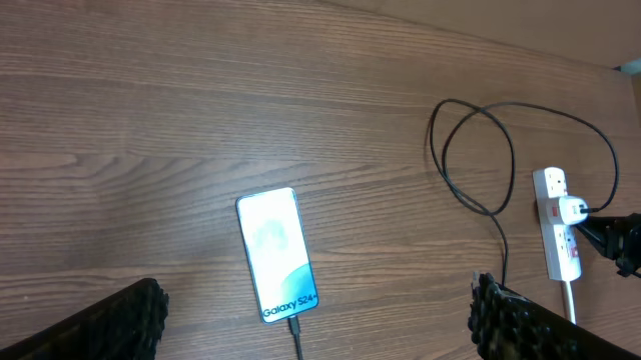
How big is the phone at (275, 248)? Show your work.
Actual size ~ 15.9 cm
Opposite edges: (263, 192), (291, 315)
Size in the image = sqrt((291 - 263)**2 + (315 - 192)**2) = 126 px
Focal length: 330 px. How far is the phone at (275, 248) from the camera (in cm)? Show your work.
Depth = focal length * actual size / size in the image = 330 * 15.9 / 126 = 41.6 cm
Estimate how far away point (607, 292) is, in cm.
65.6
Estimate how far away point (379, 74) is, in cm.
52.1
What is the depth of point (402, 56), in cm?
54.5
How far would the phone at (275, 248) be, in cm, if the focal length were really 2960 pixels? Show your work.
Depth = focal length * actual size / size in the image = 2960 * 15.9 / 126 = 373.5 cm
